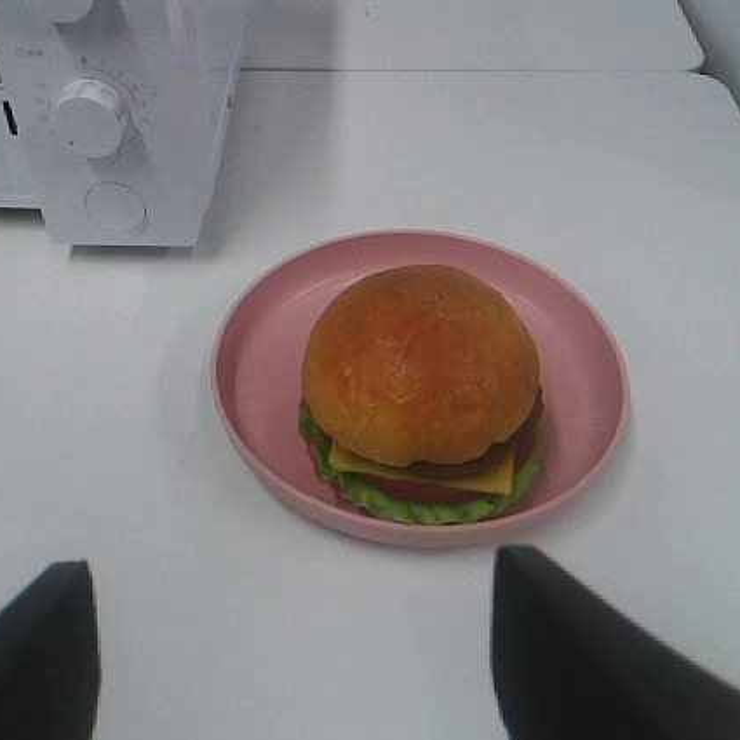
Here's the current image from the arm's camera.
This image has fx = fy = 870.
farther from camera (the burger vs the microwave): The microwave.
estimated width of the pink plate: 20 cm.
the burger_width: 10 cm.
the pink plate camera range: 48 cm.
